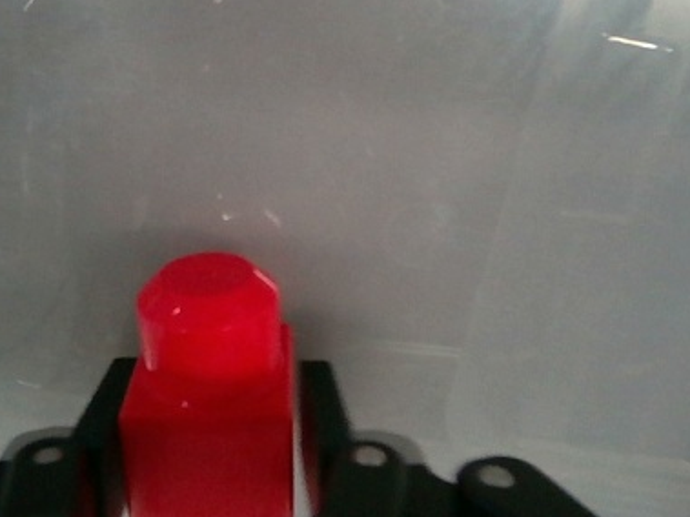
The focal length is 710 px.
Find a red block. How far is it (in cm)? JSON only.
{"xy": [208, 445], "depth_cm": 12.5}
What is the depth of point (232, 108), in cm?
13.9
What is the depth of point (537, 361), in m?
0.152
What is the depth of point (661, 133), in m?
0.136
